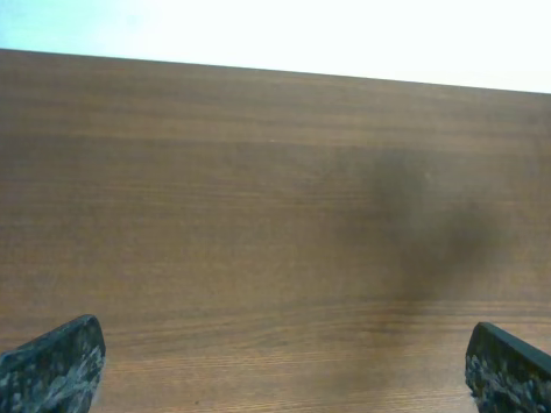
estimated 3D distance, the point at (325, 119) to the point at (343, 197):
13.9 centimetres
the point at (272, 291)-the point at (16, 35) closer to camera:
The point at (272, 291)
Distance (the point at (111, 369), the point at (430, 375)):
34.5 centimetres
